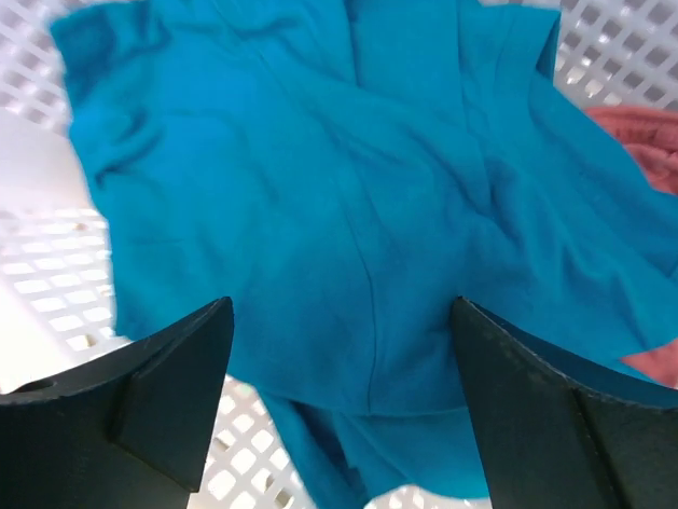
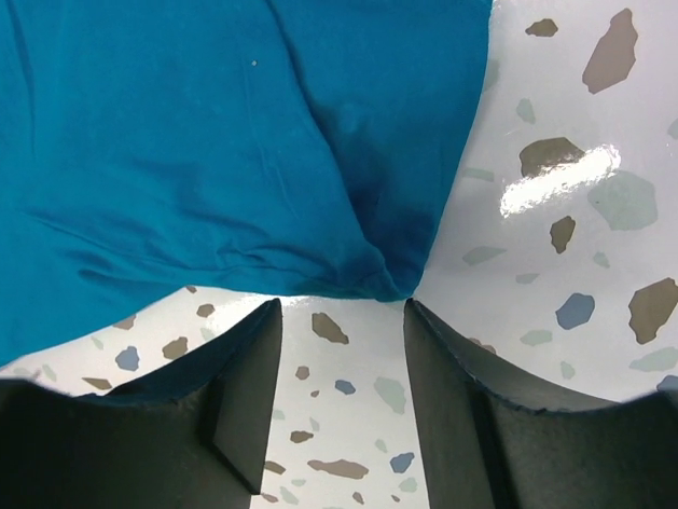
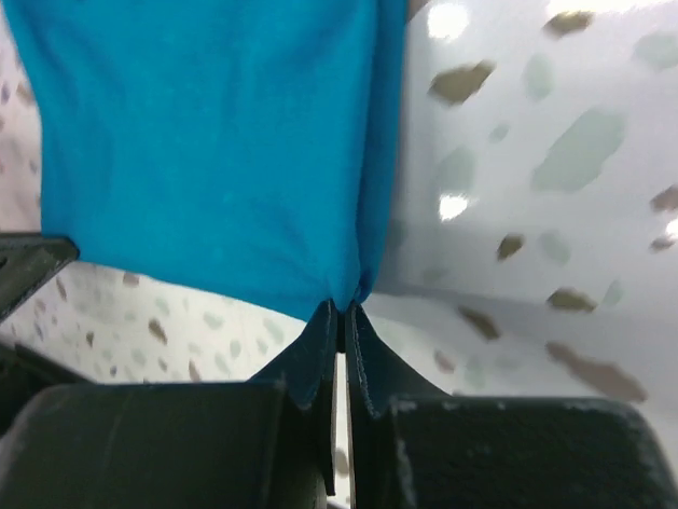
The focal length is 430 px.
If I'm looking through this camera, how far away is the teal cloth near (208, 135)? 19.2 cm
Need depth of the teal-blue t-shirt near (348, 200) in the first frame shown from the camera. 17.6 cm
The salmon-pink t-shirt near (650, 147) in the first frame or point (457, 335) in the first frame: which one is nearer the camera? point (457, 335) in the first frame
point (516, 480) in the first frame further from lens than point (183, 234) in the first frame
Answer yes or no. no
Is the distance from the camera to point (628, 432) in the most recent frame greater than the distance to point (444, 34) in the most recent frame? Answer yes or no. no
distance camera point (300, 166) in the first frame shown 18.4 cm
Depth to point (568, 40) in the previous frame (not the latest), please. 12.8 cm
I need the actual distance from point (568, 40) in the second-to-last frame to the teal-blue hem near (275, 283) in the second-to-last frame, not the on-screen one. 13.2 cm
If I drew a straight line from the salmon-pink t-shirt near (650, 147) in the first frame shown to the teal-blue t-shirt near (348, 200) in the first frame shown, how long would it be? 13.4 cm
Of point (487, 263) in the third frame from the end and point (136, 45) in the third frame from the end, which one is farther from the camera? point (136, 45) in the third frame from the end
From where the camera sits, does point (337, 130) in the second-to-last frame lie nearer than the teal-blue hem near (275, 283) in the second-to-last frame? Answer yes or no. yes
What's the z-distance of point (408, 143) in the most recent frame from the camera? 14.4 cm
